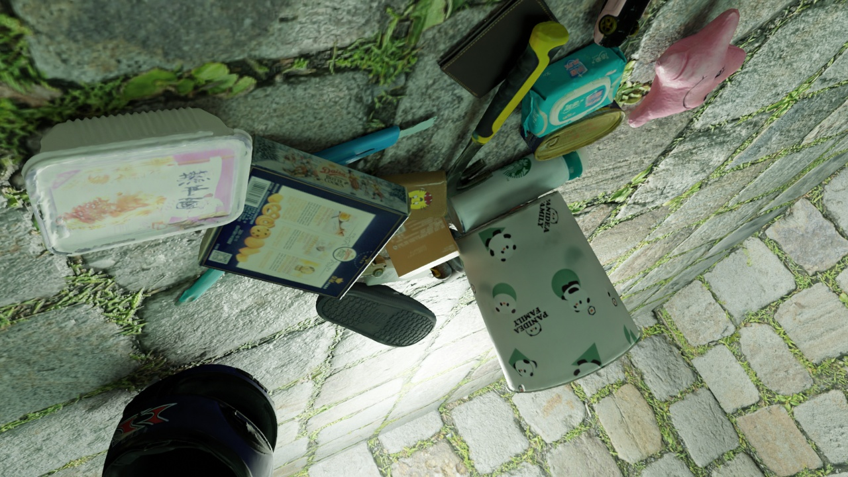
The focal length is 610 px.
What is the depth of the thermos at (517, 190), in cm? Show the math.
Edge pixels: (449, 216), (585, 150)
True size parallel to the image plane ≈ 22.9 cm
Apparent size = sqrt((585 - 449)^2 + (216 - 150)^2) = 151 px
Depth = focal length * true size / apparent size = 610 * 22.9 / 151 = 92.5 cm
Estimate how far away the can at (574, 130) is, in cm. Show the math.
Edge pixels: (525, 142), (624, 116)
True size parallel to the image plane ≈ 14.3 cm
Apparent size = sqrt((624 - 525)^2 + (142 - 116)^2) = 102 px
Depth = focal length * true size / apparent size = 610 * 14.3 / 102 = 85.5 cm
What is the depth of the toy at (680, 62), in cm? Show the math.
Edge pixels: (628, 123), (739, 17)
True size parallel to the image plane ≈ 21.6 cm
Apparent size = sqrt((739 - 628)^2 + (123 - 17)^2) = 153 px
Depth = focal length * true size / apparent size = 610 * 21.6 / 153 = 86.1 cm
